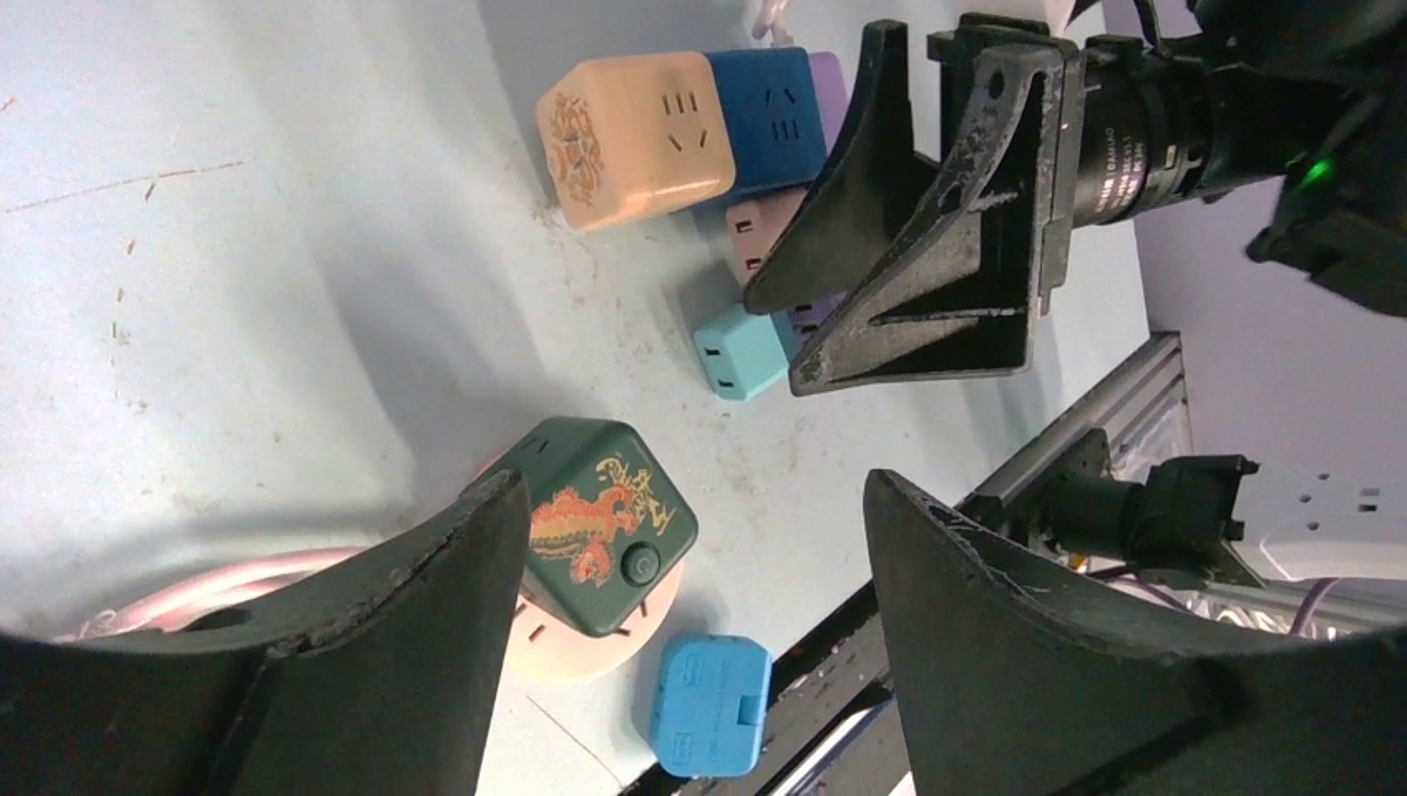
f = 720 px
In this image, is the plug located at (632, 128) narrower than 2 inches? Reply YES or NO.
NO.
Tell me the distance from the viewpoint to the plug located at (632, 128). Tell me briefly.
Around 10.4 inches.
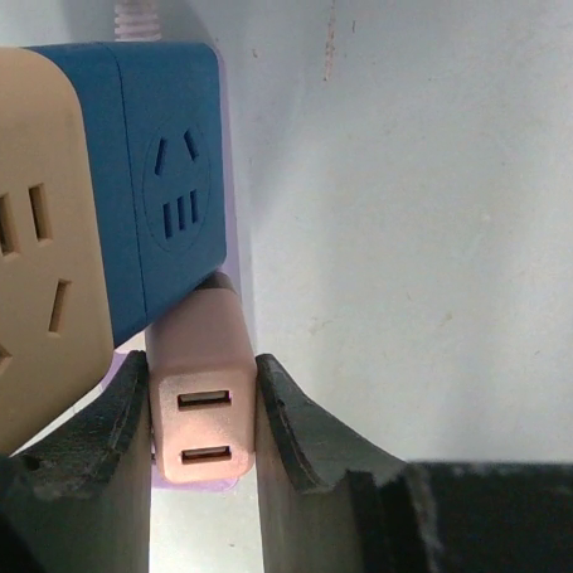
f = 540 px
In this image, is the beige cube adapter located at (199, 351) narrower than 0.41 inches? Reply YES or NO.
NO.
Tell me the distance from the viewpoint to the beige cube adapter located at (199, 351). Tell me briefly.
Around 4.9 inches.
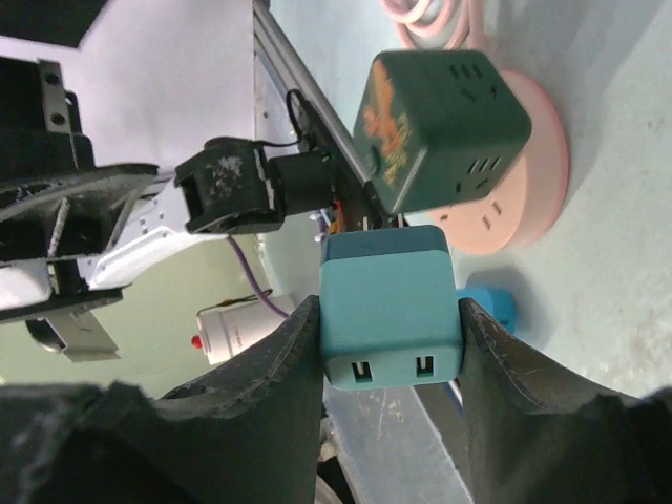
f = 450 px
In this image, is the blue plug located at (390, 312) narrower than 3 inches? Reply YES or NO.
YES.
Tell me the distance from the viewpoint to the blue plug located at (390, 312). Tell me briefly.
Around 4.9 inches.
